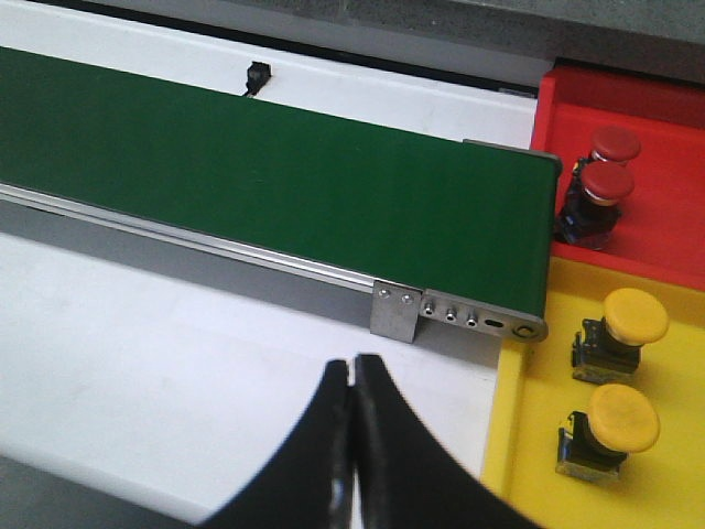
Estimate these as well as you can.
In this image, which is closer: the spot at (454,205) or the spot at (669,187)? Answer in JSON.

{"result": "spot at (454,205)"}

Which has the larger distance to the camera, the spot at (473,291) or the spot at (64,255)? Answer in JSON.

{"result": "spot at (64,255)"}

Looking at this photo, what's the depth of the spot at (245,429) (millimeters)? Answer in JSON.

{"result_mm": 367}

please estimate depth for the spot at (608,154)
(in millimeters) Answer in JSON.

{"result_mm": 426}

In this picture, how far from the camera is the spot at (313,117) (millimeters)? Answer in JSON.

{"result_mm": 455}

